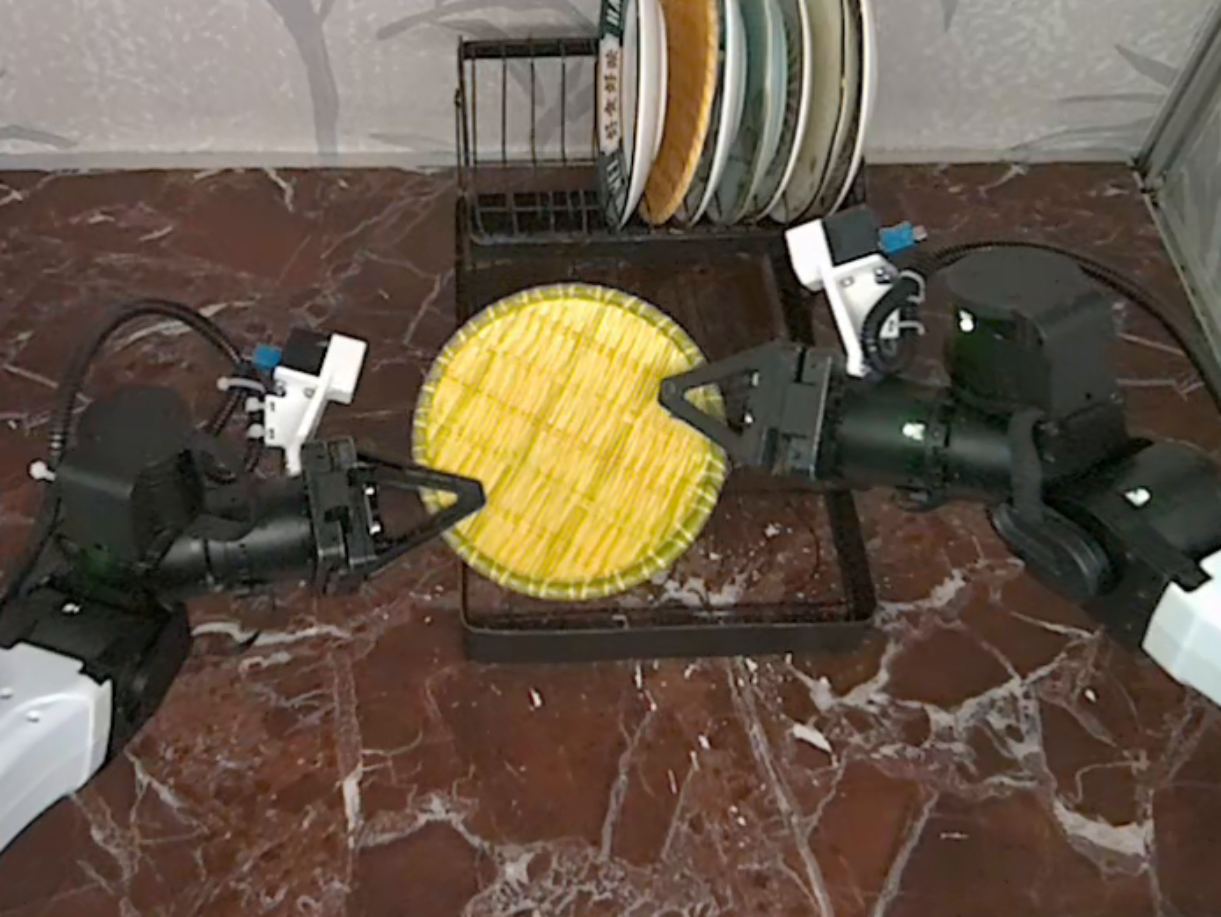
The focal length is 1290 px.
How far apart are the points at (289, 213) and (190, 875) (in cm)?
58.6
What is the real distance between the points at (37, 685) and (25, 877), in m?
0.34
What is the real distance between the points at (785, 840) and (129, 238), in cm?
75.0
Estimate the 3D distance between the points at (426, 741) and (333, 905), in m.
0.12
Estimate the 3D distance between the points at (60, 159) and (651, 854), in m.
0.84
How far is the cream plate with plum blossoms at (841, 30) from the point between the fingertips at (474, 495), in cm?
35.9
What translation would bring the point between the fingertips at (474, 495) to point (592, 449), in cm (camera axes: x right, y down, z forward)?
6.8, -2.5, 0.7
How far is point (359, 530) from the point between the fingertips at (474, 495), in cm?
7.6
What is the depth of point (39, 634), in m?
0.62
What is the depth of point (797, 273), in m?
0.70
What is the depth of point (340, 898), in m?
0.83
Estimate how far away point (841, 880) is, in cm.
83.7
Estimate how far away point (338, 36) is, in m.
1.18
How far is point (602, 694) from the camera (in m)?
0.92
